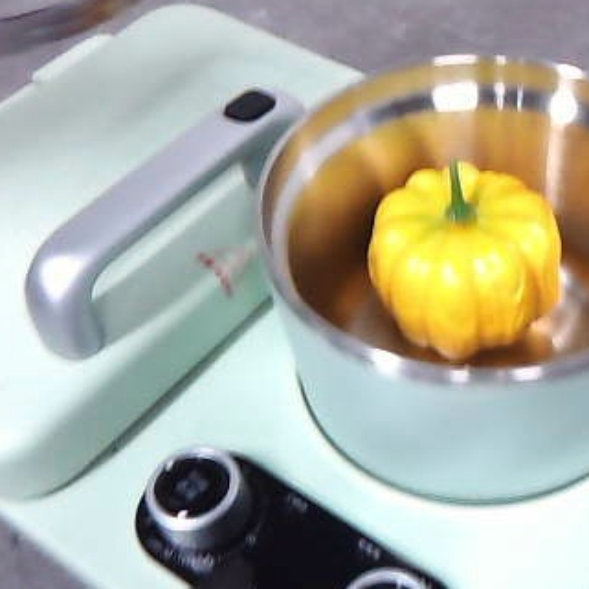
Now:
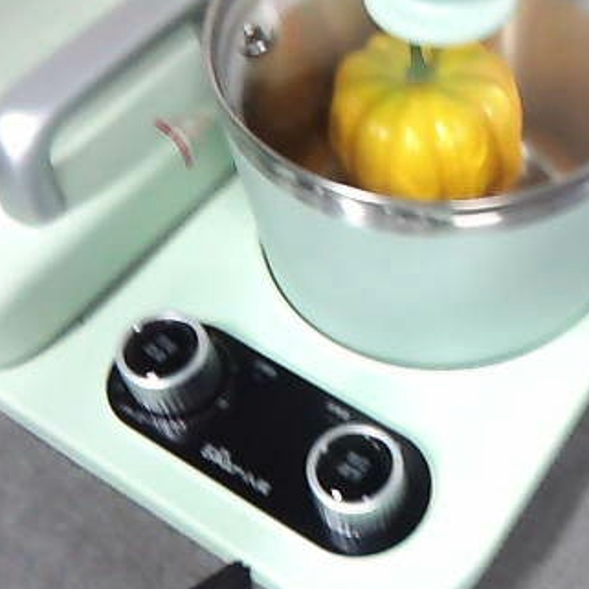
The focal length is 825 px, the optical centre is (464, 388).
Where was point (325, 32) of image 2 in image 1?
[367, 173]
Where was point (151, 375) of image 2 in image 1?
[181, 513]
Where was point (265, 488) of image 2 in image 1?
out of view
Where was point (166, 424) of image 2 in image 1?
[193, 559]
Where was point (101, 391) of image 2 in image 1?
[130, 526]
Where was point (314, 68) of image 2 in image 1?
[356, 204]
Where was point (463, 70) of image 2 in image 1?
[503, 208]
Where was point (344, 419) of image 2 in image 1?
[374, 560]
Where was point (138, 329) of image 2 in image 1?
[169, 466]
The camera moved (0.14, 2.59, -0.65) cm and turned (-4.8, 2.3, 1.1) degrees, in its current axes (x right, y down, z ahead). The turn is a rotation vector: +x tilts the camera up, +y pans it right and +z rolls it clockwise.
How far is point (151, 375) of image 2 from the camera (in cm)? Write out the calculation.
Match in image 1: (181, 513)
Lens distortion: small
With the camera's turn undone = (181, 513) rotated by (4.8, -2.3, -1.1) degrees = (148, 450)
Shift in y = 450 - 375 = 75 px
Pixels from centre = 450 - 388 = 62 px
Depth = (focal length × move down - pixels from centre × move ahead) / shift = (825 × 2.59 - 62 × (-0.65)) / 75 = (2136.75 - (-40.3)) / 75 = 2177.05 / 75 = 29.0 cm
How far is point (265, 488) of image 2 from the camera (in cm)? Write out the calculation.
Match in image 1: out of view, so can't triangulate
Depth ≈ 29.4 cm
